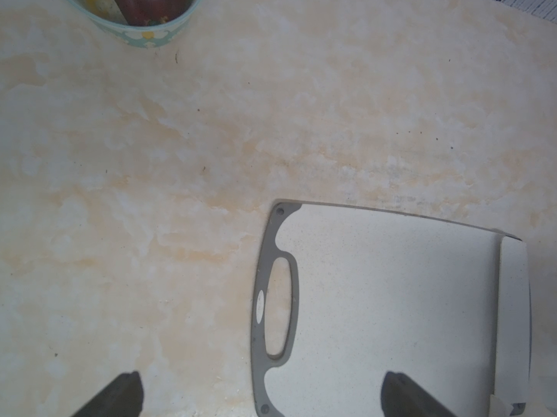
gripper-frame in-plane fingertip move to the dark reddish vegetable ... left: 7.8 cm; up: 14.0 cm
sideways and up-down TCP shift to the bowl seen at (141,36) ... left: 8.9 cm; up: 12.4 cm
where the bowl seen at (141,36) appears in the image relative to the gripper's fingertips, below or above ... above
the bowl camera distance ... 20.9 cm
